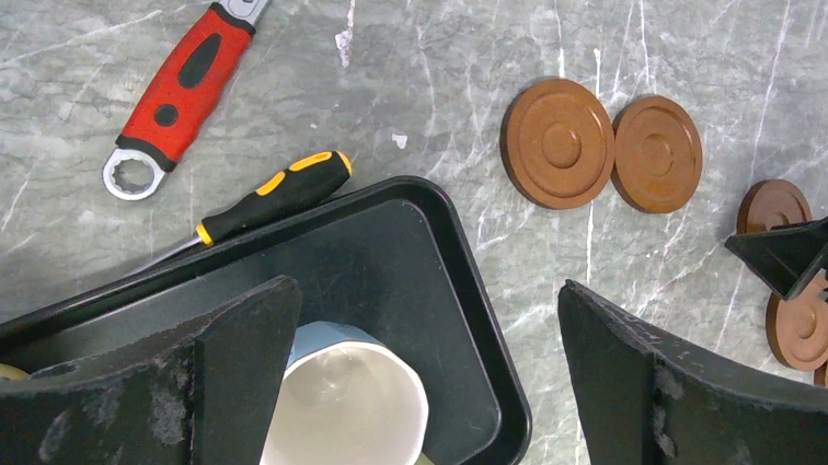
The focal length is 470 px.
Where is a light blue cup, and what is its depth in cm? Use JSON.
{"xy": [345, 437], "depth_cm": 27.0}
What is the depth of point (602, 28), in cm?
42.9
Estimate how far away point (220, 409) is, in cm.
9.8
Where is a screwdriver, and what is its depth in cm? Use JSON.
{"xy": [302, 184], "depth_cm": 30.3}
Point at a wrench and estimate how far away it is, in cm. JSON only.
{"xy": [177, 103], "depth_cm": 28.7}
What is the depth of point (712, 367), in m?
0.081
